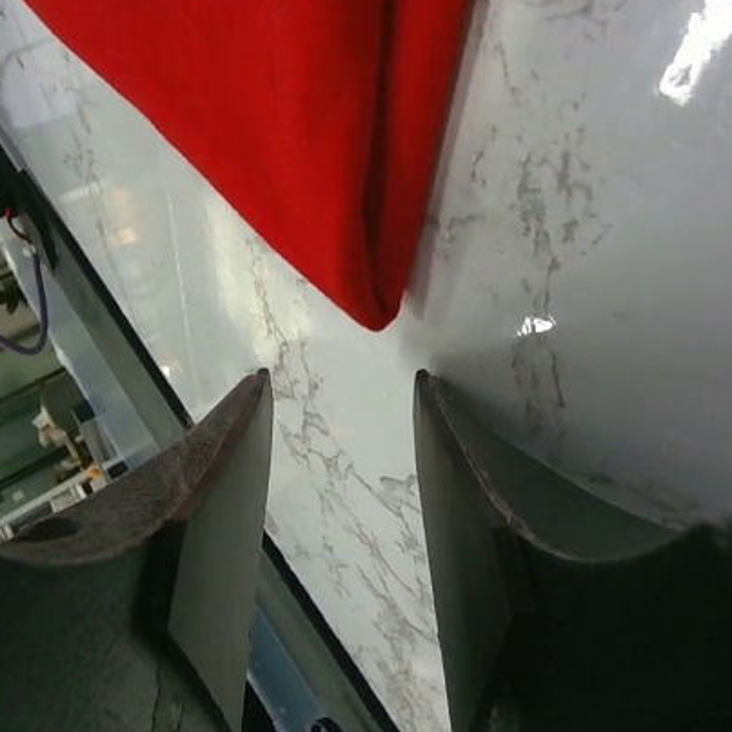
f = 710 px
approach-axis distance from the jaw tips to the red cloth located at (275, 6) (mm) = 20
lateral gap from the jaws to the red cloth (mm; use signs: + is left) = 9
